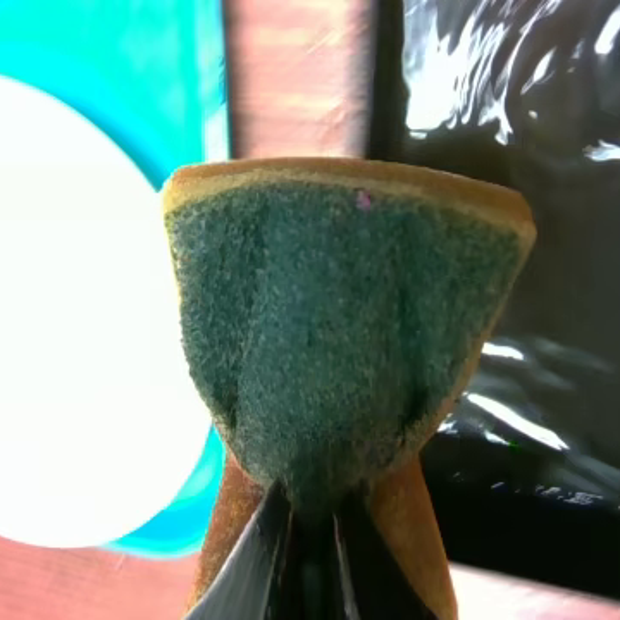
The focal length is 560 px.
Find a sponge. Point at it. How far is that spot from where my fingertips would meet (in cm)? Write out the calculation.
Where the fingertips would meet: pixel (309, 513), depth ≈ 9.5 cm
Sponge: pixel (352, 257), depth ≈ 8.7 cm
Forward = object depth − fingertip depth = 8.7 − 9.5 = -0.8 cm
Right of the fingertips ≈ 0.7 cm
Down from the fingertips ≈ -4.3 cm
Total distance = √(forward² + right² + down²) = √((-0.8)² + 0.7² + (-4.3)²) = 4.4 cm
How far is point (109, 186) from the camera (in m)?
0.199
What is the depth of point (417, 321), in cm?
8.8
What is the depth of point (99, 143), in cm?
19.4
